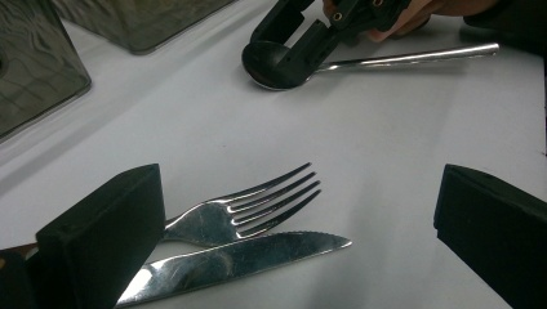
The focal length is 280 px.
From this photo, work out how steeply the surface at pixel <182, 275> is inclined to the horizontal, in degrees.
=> approx. 7 deg
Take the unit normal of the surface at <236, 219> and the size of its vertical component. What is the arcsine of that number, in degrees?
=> approx. 86 deg
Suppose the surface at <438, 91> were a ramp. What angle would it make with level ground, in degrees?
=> approx. 0 deg
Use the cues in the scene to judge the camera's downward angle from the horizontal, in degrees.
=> approx. 53 deg
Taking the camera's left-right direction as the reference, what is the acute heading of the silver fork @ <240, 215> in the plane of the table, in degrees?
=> approx. 21 deg
